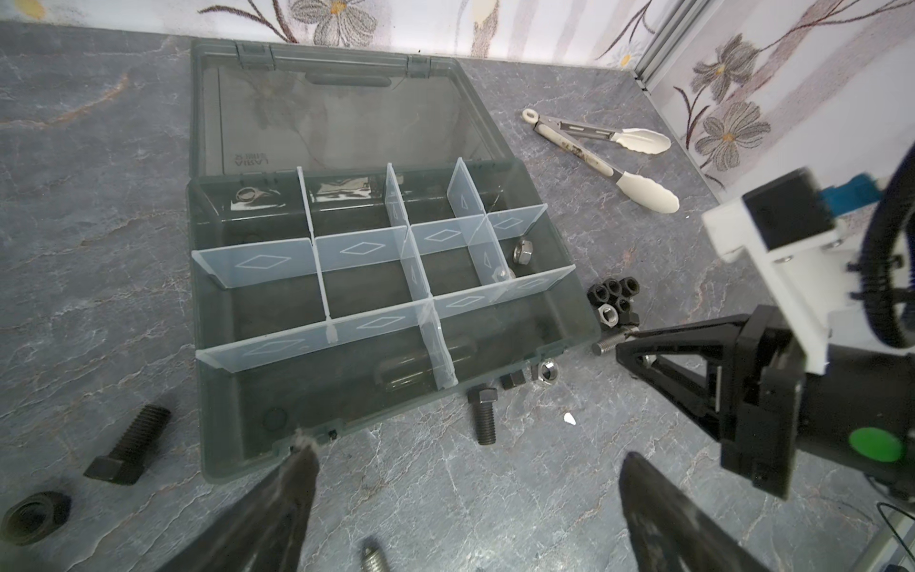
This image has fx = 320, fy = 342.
> A laser rangefinder at the camera fires one pulse that strikes both the silver nut at (x=525, y=247) and the black screw at (x=119, y=467). Does the reflection off the silver nut at (x=525, y=247) come back later?
[a] yes
[b] no
[a] yes
> Which of the silver nut at (x=525, y=247) or the black screw at (x=119, y=467) survives longer if the picture is cropped upward from its bottom?
[a] the silver nut
[b] the black screw
[a] the silver nut
> Moving from the black screw at (x=119, y=467) to the silver nut at (x=525, y=247), does the horizontal pixel coordinate increase?
[a] no
[b] yes
[b] yes
> For someone standing behind the camera and looking the same way, is the black screw at (x=119, y=467) to their left or right?
[a] left
[b] right
[a] left
